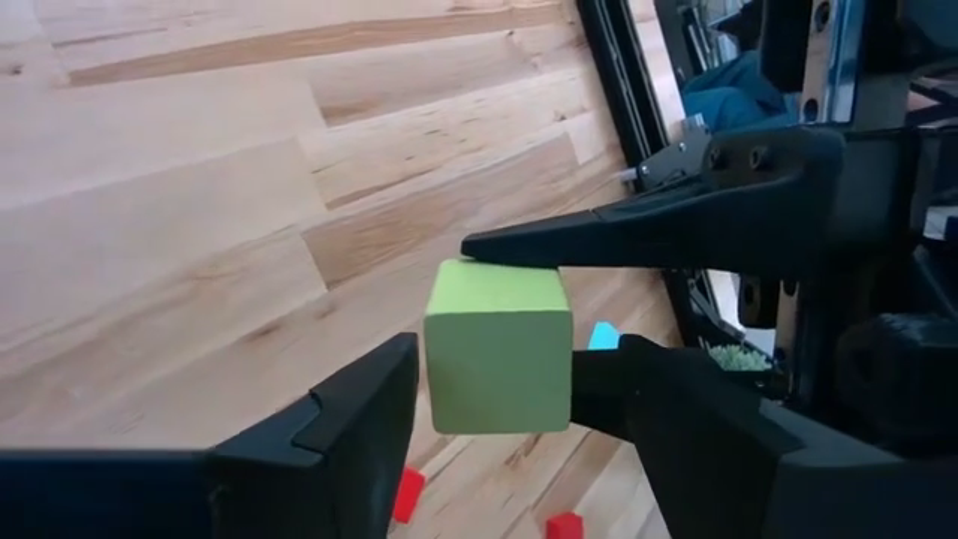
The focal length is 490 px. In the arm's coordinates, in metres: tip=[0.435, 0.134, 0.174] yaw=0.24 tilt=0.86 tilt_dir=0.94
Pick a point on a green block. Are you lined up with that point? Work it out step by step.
Green block: pixel (497, 331)
Where the gripper would land, going straight down: (527, 358)
Offset right in the picture ~ -0.007 m
Offset up in the picture ~ 0.006 m
Picture right, in the arm's axes = (cos(yaw), sin(yaw)) = (cos(0.24), sin(0.24)) = (0.971, 0.238)
Picture up, in the arm's axes = (-sin(yaw), cos(yaw)) = (-0.238, 0.971)
Move = offset right * picture right + offset up * picture up = -0.007 * (0.971, 0.238) + 0.006 * (-0.238, 0.971) = (-0.008, 0.004) m
Target = tip + move = (0.435, 0.134) + (-0.008, 0.004) = (0.427, 0.138) m
Distance to move = sqrt((-0.008)**2 + 0.004**2) = 0.009 m
Lined up (within 0.02 m)? 0.009 < 0.02, so yes
